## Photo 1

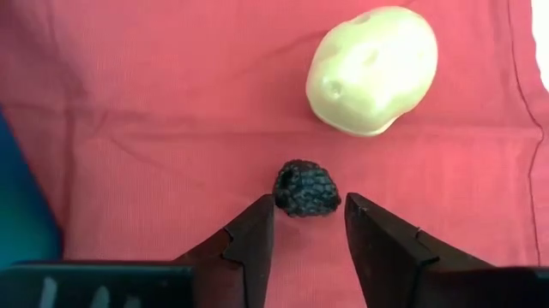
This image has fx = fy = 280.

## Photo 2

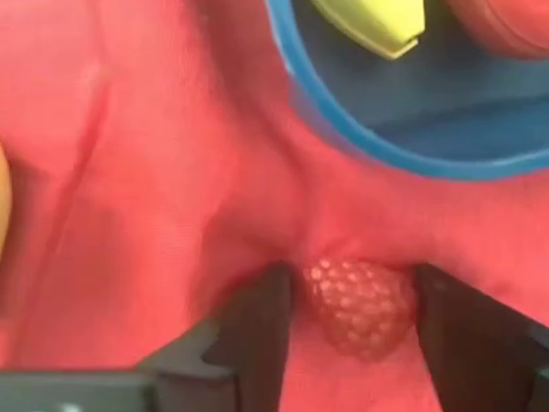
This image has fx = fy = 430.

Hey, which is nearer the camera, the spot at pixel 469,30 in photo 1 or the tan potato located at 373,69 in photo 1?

The tan potato located at 373,69 in photo 1.

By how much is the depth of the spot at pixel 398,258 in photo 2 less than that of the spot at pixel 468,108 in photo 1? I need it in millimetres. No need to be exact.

29 mm.

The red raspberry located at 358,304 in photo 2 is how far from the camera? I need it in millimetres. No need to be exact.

99 mm.

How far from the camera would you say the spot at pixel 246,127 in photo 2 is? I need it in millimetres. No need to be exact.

103 mm.

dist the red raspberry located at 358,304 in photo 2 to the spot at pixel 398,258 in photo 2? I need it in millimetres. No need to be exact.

18 mm.

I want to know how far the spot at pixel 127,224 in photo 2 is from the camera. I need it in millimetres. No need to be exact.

104 mm.

